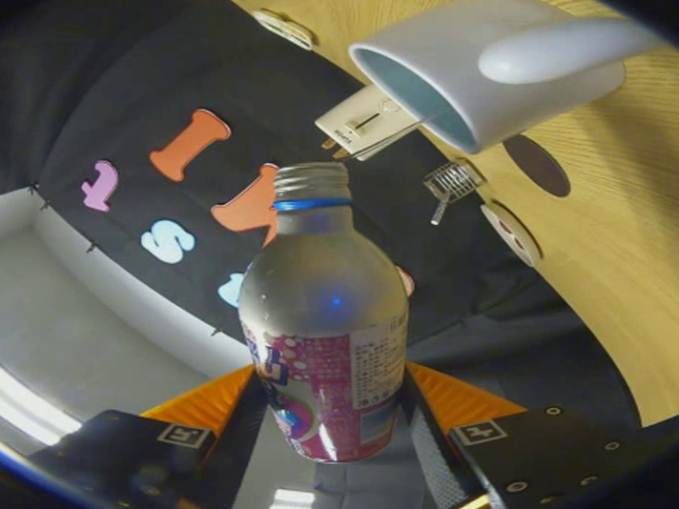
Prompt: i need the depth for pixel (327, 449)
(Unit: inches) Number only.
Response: 4.4

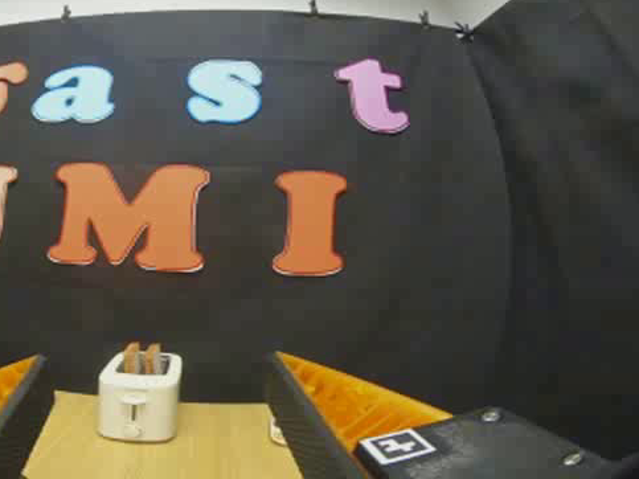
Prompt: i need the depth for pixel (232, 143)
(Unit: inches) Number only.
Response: 39.8

